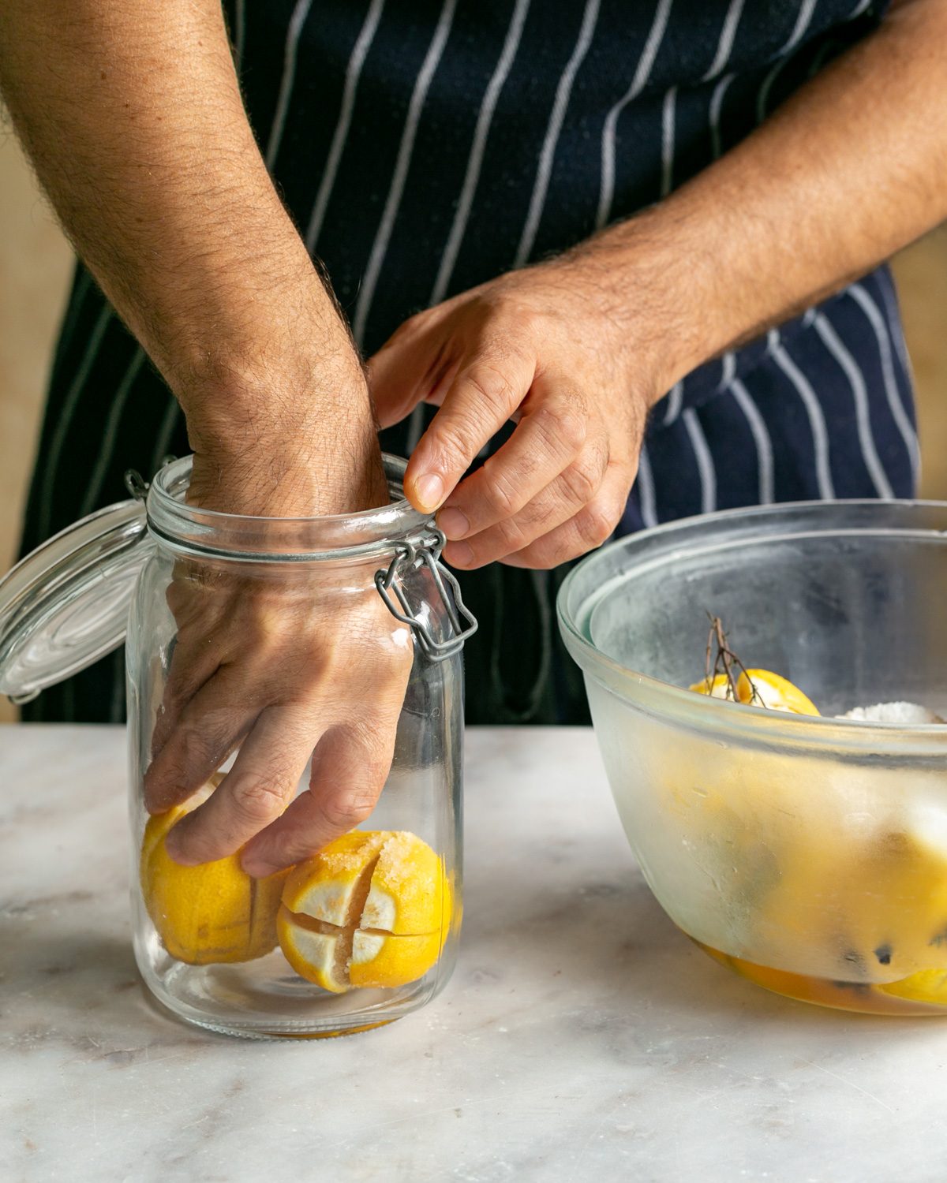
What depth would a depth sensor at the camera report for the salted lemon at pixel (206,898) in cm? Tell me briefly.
The salted lemon at pixel (206,898) lies at roughly 73.2 centimeters from the camera.
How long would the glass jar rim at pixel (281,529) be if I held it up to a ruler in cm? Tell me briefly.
The actual length of the glass jar rim at pixel (281,529) is close to 9.5 centimeters.
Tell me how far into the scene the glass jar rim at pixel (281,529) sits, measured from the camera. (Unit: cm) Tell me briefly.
The glass jar rim at pixel (281,529) appears at a camera distance of 69.2 centimeters.
